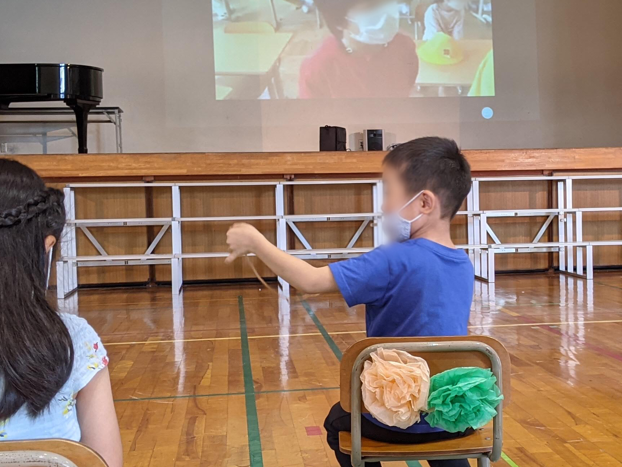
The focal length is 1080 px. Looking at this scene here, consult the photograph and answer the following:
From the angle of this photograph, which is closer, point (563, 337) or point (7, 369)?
point (7, 369)

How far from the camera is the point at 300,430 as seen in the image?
3726mm

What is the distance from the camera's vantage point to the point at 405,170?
7.46 feet

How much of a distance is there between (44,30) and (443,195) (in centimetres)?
983

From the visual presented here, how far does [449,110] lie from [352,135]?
1.13m

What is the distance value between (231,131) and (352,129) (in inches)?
50.1

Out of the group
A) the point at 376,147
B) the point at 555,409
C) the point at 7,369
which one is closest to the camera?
the point at 7,369

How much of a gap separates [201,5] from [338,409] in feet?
31.6

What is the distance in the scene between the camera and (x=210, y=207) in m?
8.78

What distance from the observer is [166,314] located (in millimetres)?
7091

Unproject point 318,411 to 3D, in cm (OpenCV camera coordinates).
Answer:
(3, 66, 401)

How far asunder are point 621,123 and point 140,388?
28.7ft

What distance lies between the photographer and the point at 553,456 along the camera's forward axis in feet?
10.6

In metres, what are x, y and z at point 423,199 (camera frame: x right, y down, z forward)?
(0.24, -0.07, 2.26)

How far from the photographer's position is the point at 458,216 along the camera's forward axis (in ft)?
30.4

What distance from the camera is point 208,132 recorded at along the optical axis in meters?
11.6

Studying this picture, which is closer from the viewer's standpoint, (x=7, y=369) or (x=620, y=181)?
(x=7, y=369)

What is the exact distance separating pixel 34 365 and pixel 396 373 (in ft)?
2.56

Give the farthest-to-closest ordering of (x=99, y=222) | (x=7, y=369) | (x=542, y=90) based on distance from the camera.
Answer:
(x=542, y=90)
(x=99, y=222)
(x=7, y=369)

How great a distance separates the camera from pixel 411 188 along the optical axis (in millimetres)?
2278

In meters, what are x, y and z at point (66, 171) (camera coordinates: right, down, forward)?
(-1.78, -0.46, 8.26)

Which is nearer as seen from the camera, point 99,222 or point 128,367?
point 128,367

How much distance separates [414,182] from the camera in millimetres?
2274
